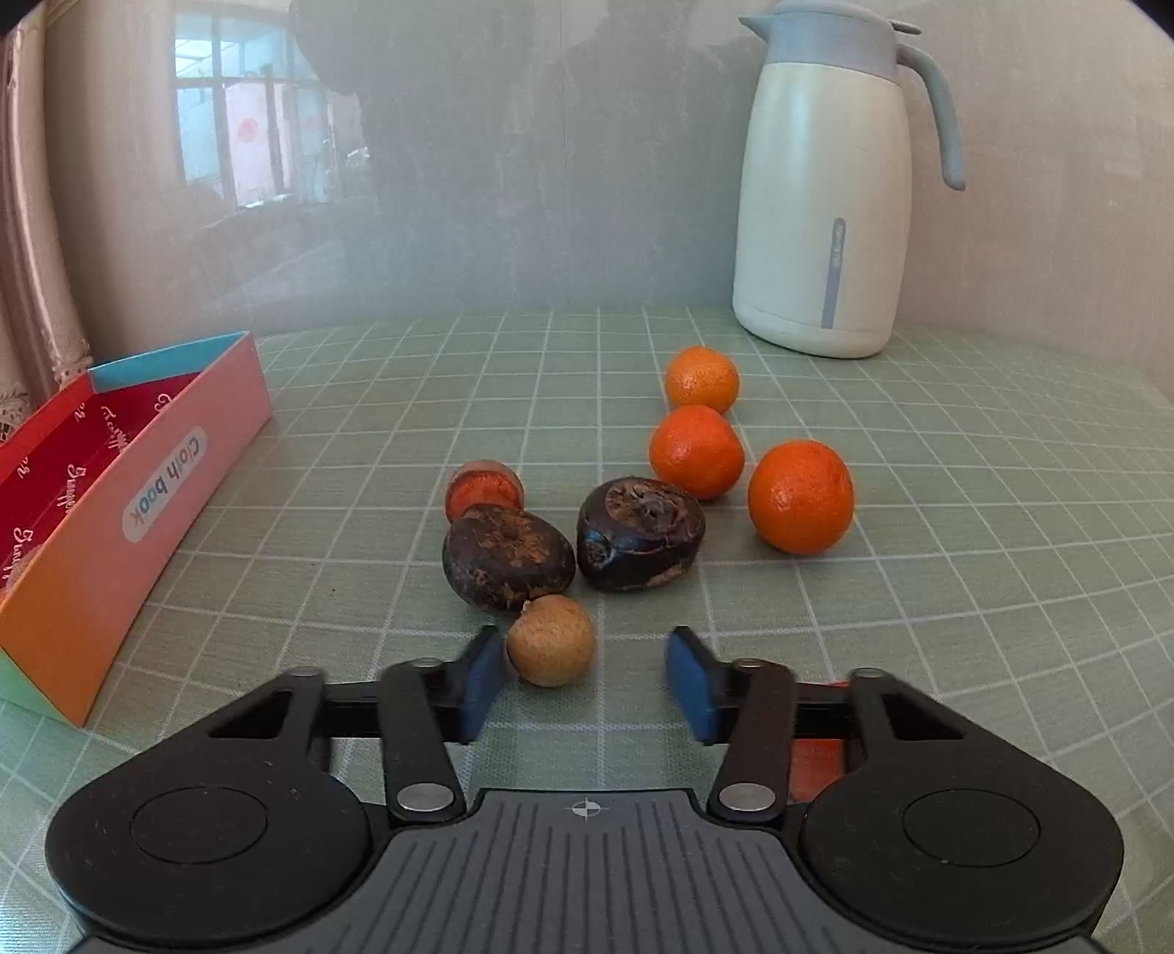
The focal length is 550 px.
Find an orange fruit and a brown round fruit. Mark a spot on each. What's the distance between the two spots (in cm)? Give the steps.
Orange fruit: at (800, 498), depth: about 18.3 cm
Brown round fruit: at (503, 558), depth: about 16.9 cm
Difference across the image: about 10.3 cm
Depth difference = 18.3 - 16.9 = 1.4 cm
Total distance = sqrt(difference across the image^2 + depth difference^2) = sqrt(10.3^2 + 1.4^2) = 10.4 cm
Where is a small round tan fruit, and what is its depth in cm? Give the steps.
Location: (552, 637)
Edges: (535, 600), (567, 683)
Span in the image = sqrt((567 - 535)^2 + (683 - 600)^2) = 89 px
True span: about 2.6 cm
Distance from the camera = focal length * true span / span in the image = 550 * 2.6 / 89 = 16.1 cm
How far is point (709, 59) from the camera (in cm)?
33.2
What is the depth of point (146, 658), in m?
0.158
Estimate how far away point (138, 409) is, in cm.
29.4
